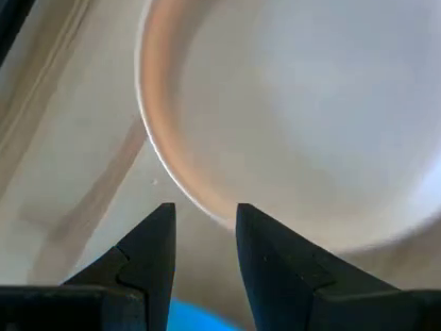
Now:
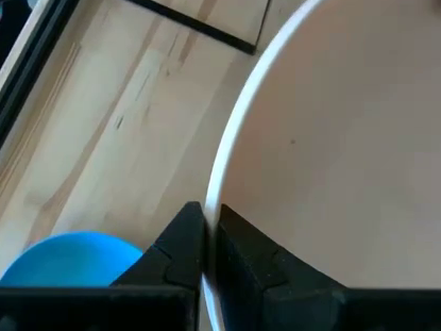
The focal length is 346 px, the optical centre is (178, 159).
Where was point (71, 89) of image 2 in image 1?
[106, 13]
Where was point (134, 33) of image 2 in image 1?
out of view
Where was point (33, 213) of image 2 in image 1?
[34, 240]
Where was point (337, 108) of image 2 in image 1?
out of view
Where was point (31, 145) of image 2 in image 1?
[29, 116]
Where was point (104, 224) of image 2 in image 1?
hidden
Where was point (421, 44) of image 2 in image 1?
out of view
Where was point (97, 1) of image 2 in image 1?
out of view
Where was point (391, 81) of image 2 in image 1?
out of view
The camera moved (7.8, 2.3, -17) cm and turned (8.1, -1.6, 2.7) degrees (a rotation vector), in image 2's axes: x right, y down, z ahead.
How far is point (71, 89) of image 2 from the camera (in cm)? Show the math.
Same point in image 1: (106, 13)
Lens distortion: small
Corrected for the turn = (106, 13) rotated by (-8.1, 1.6, -2.7) degrees = (114, 71)
Parallax in x = 114 − 71 = 43 px
Pixels from centre = 114 − 178 = -64 px
Depth = (focal length × move right − pixels from centre × move ahead) ÷ parallax = (346 × 7.8 − (-64) × (-17)) ÷ 43 = (2698.8 − 1088) ÷ 43 = 1610.8 ÷ 43 = 37.5 cm
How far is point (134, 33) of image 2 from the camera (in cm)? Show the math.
Same point in image 1: out of view, so can't triangulate
Estimated depth ≈ 37.6 cm
